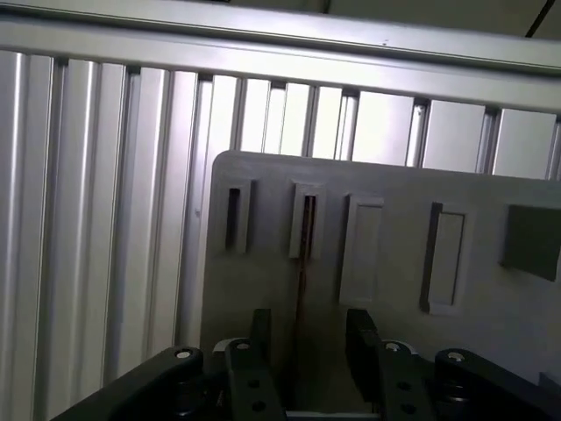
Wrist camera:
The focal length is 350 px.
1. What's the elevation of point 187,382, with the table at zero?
~0.097 meters
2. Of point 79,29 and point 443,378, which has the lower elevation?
point 79,29
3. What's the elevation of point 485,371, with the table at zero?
~0.096 meters
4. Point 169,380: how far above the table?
~0.101 meters
